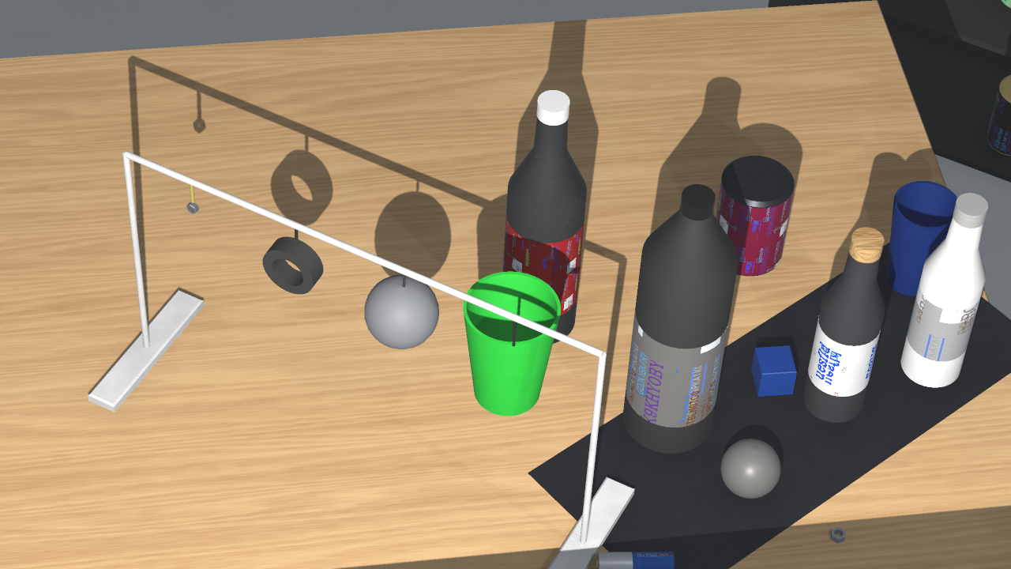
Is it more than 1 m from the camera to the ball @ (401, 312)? yes
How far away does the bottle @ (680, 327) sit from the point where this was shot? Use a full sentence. In this image, the depth of the bottle @ (680, 327) is roughly 2.21 m.
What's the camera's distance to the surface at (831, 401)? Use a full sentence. Relative to the camera, the surface at (831, 401) sits at a depth of 2.36 m.
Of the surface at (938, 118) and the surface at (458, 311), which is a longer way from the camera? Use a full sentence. For the surface at (938, 118) versus the surface at (458, 311), the deeper object is the surface at (938, 118).
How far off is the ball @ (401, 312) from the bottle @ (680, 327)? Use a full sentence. The straight-line distance between the bottle @ (680, 327) and the ball @ (401, 312) is 0.27 m.
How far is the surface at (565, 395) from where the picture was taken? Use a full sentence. The camera's distance to the surface at (565, 395) comes out to 2.39 m.
